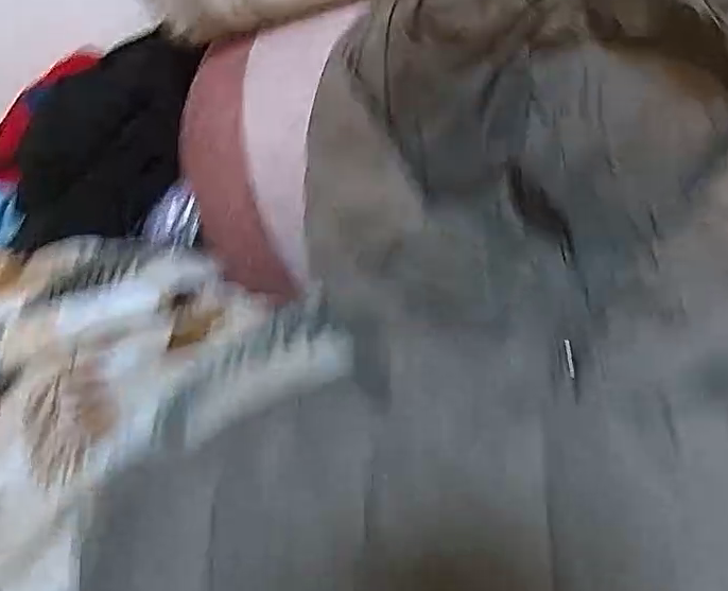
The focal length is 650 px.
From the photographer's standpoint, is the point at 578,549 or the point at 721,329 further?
the point at 721,329

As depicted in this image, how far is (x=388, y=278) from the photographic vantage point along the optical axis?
1.214 feet

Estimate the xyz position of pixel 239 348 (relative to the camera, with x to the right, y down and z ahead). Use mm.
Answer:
(-89, 34, 459)

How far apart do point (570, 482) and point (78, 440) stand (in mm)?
396

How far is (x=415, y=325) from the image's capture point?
362mm

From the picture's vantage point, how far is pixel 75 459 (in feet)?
1.56

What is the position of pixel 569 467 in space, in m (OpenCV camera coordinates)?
(0.096, 0.079, 0.286)

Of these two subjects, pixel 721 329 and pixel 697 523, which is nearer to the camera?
pixel 697 523

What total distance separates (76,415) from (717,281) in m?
0.48

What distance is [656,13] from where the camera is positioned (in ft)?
1.03

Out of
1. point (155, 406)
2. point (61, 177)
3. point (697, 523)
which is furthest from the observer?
point (61, 177)

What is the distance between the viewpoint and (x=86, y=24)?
0.77 metres

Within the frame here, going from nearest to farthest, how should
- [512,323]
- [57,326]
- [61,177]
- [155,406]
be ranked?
[512,323]
[155,406]
[57,326]
[61,177]

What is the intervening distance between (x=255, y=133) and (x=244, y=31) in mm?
96

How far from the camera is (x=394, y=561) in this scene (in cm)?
28.3

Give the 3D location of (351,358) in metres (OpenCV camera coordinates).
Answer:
(-0.007, 0.038, 0.397)

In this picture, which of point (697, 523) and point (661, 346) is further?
point (661, 346)

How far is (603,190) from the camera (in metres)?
0.37

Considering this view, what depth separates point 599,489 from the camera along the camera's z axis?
0.27 meters

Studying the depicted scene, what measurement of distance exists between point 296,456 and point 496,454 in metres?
0.11

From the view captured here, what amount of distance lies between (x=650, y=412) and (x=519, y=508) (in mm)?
80

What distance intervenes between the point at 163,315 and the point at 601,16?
41.2cm

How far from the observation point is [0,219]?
802mm
